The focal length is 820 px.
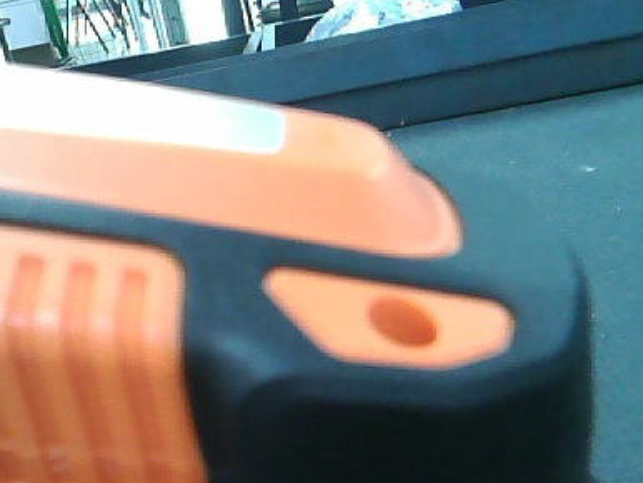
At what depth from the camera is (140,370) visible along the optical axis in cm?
6.0

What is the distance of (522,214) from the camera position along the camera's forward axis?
83 millimetres

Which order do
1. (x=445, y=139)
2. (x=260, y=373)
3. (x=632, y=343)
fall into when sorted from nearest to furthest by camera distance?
(x=260, y=373)
(x=632, y=343)
(x=445, y=139)

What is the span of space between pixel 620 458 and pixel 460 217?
0.809ft

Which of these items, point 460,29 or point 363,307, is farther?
point 460,29

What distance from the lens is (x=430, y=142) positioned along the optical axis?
0.666m

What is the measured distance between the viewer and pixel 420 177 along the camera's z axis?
0.086 m

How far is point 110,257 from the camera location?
6.4cm

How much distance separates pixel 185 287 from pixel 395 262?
18 millimetres

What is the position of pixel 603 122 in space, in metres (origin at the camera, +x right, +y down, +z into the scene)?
(0.207, -0.087, 0.633)

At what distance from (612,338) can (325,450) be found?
0.331 metres

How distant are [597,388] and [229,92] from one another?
1.522 ft

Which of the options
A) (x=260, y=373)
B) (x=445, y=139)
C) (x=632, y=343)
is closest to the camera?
(x=260, y=373)

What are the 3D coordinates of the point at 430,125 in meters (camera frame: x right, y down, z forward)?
(0.091, -0.097, 0.710)

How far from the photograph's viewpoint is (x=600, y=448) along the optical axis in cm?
30.2

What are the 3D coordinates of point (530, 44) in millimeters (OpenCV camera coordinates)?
(169, -160, 696)

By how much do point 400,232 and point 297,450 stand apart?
0.022 metres

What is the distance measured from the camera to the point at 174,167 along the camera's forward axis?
73 mm

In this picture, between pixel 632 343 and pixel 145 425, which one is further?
pixel 632 343

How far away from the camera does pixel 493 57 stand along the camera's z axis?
700 millimetres

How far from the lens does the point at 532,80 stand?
70.7 centimetres

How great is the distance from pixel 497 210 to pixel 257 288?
29 millimetres

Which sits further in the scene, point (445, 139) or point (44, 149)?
point (445, 139)
